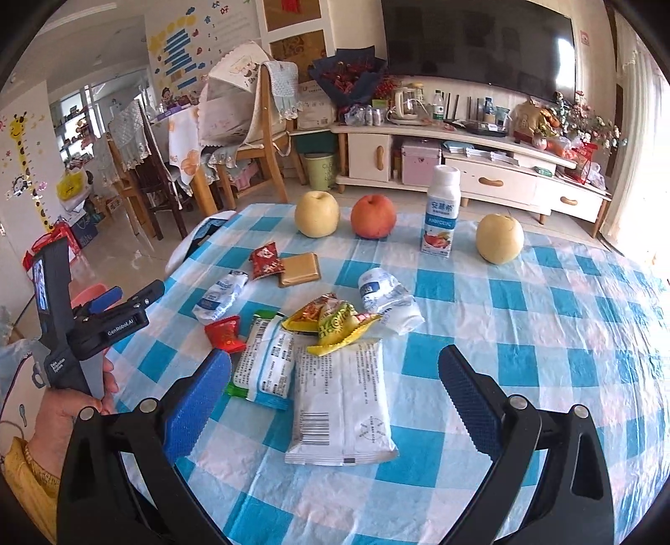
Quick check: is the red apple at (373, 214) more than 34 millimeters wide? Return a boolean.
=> true
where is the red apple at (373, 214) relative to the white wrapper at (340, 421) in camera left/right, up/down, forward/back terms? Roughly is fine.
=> 54 millimeters right, then 222 millimeters up, then 192 millimeters forward
